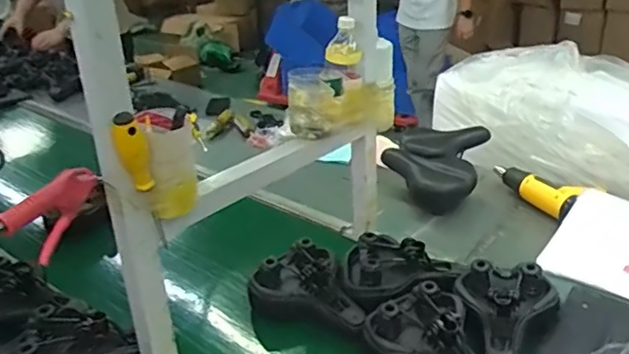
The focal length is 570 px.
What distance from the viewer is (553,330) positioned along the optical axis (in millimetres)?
953

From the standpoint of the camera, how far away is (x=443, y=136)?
61.06 inches

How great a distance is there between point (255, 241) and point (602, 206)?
2.919 feet

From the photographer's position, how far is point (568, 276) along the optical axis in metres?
1.124

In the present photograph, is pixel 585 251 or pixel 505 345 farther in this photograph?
pixel 585 251

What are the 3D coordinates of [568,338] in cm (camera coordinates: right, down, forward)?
(42.1, 26.8, 93.2)

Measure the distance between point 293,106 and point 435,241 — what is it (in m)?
0.476

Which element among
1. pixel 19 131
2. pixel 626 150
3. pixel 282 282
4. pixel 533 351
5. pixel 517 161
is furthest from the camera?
pixel 19 131

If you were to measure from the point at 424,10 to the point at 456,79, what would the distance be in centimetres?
104.3

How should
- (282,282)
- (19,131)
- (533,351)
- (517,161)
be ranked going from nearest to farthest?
(533,351) → (282,282) → (517,161) → (19,131)

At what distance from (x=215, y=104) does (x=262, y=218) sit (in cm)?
54.2

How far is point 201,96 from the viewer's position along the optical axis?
1.974 m

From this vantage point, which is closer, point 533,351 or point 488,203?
point 533,351

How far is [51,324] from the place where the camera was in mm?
933

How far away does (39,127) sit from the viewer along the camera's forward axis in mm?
1852

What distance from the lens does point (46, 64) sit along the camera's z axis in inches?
79.02

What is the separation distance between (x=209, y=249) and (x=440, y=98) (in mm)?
852

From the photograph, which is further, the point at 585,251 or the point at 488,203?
the point at 488,203

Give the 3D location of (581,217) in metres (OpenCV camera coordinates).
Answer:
(0.596, 0.092, 1.239)

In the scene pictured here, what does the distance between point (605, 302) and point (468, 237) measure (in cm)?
33.5

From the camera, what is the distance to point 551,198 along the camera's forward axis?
1.296 meters

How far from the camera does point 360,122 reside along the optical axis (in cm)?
112.4

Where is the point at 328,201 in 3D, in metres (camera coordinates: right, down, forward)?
(0.039, 0.063, 1.504)
